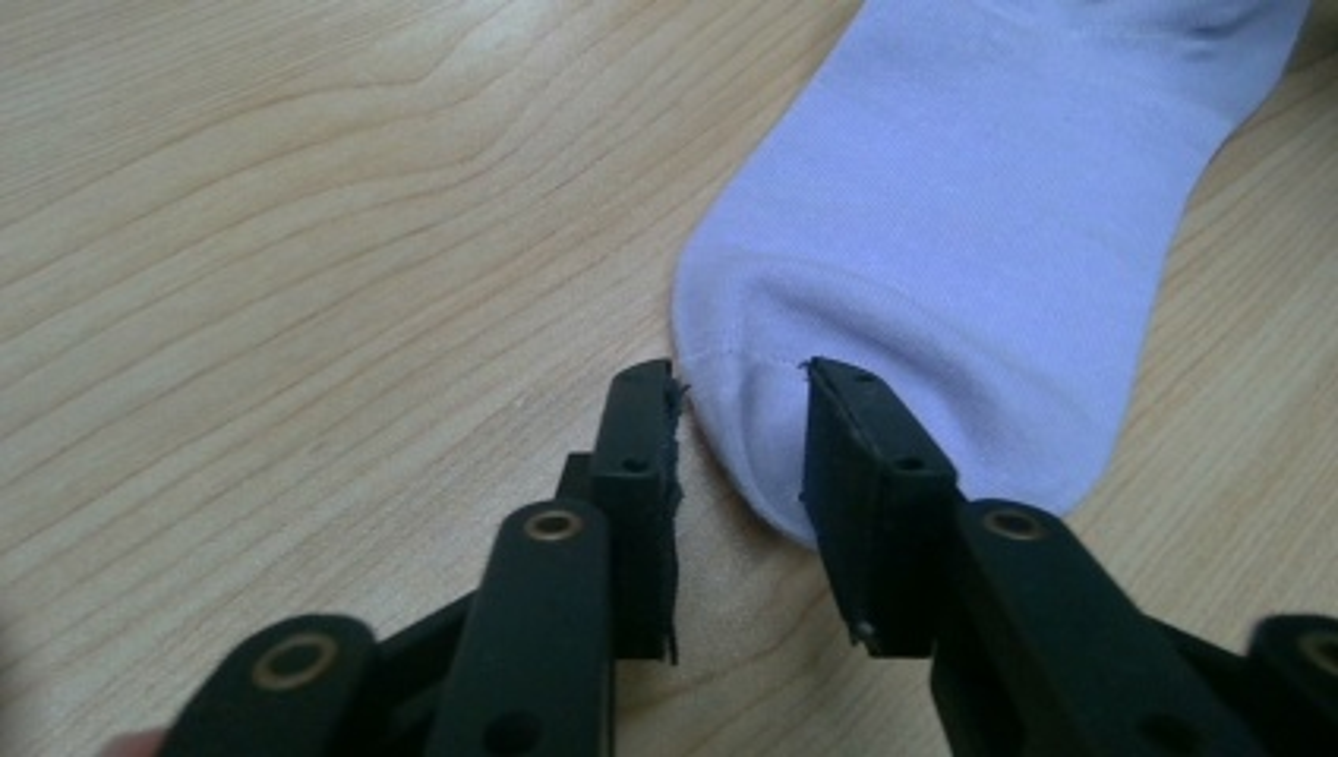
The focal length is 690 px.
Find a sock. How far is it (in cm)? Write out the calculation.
Location: (932, 241)
Opposite edges: (764, 143), (1148, 313)
Apparent size = sqrt((1148 - 764)**2 + (313 - 143)**2) = 420 px
Actual size ~ 8.2 cm
Distance from the camera = focal length * actual size / apparent size = 690 * 8.2 / 420 = 13.5 cm
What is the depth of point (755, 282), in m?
0.106
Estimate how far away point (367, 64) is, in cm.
14.4
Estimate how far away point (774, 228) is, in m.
0.130
